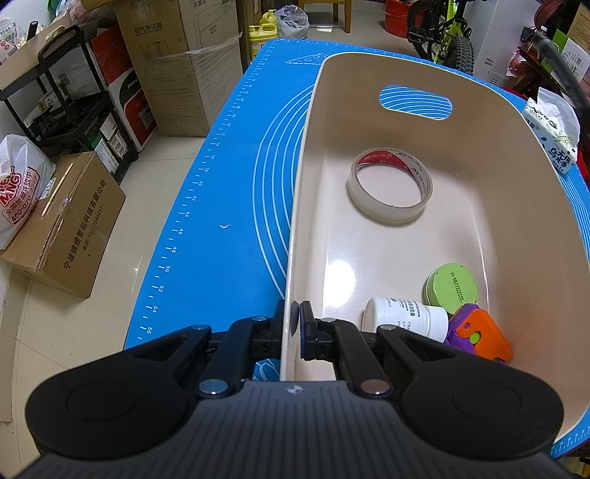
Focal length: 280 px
depth to the spot at <72, 321> (cm) = 61.4
depth at the spot at <423, 237> (cm) = 24.4
the spot at <296, 32>–the spot at <72, 321> distance (cm) = 174.9
